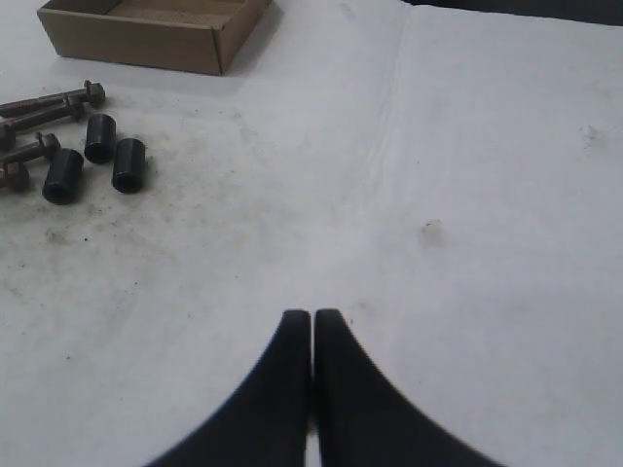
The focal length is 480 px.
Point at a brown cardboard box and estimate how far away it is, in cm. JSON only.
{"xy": [198, 36], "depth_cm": 36.6}
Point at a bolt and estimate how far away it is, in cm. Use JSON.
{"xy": [93, 94], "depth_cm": 35.4}
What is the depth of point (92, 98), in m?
0.354
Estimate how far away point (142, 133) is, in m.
0.341
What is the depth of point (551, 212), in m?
0.287
